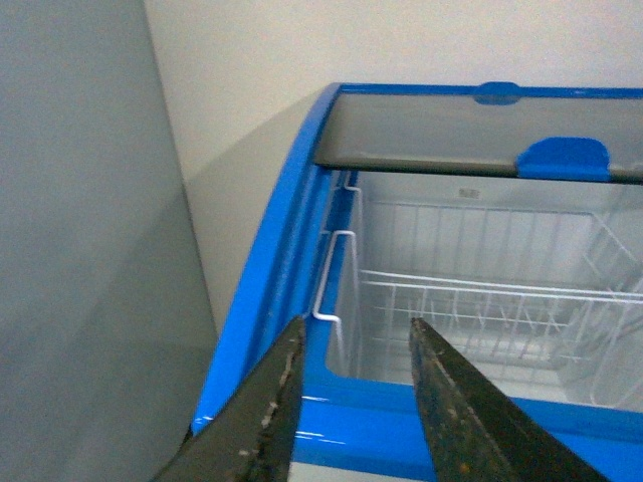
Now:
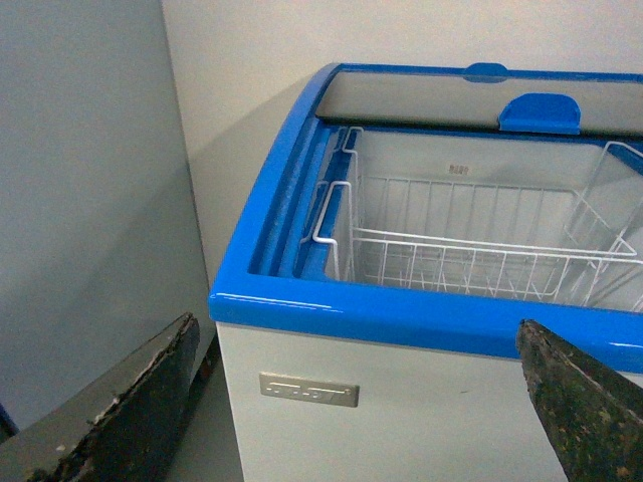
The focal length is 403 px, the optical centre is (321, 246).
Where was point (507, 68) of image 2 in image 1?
[521, 86]
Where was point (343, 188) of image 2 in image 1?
[346, 239]
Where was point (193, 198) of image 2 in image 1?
[191, 221]
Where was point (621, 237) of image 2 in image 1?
out of view
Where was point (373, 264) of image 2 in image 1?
[380, 298]
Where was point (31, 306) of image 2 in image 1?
[18, 367]
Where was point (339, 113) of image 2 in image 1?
[339, 160]
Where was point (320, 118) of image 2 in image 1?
[320, 166]
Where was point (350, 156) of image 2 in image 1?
[353, 194]
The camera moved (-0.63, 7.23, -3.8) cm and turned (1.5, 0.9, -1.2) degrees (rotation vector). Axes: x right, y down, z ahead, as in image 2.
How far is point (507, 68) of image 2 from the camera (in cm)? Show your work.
Match in image 1: (521, 86)
Lens distortion: small
Corrected for the turn = (521, 86) rotated by (-1.5, -0.9, 1.2) degrees = (514, 103)
Parallax in y = 103 - 68 = 35 px
Pixels from centre = 103 - 246 = -143 px
Depth = (focal length * move down - pixels from centre * move ahead) / parallax = (403 * 7.23 - (-143) * (-3.8)) / 35 = (2913.69 - 543.4) / 35 = 2370.29 / 35 = 67.7 cm
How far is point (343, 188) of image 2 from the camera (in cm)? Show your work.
Match in image 1: (346, 239)
Lens distortion: small
Corrected for the turn = (346, 239) rotated by (-1.5, -0.9, 1.2) degrees = (340, 250)
Parallax in y = 250 - 188 = 62 px
Pixels from centre = 250 - 246 = 4 px
Depth = (focal length * move down - pixels from centre * move ahead) / parallax = (403 * 7.23 - 4 * (-3.8)) / 62 = (2913.69 - (-15.2)) / 62 = 2928.89 / 62 = 47.2 cm
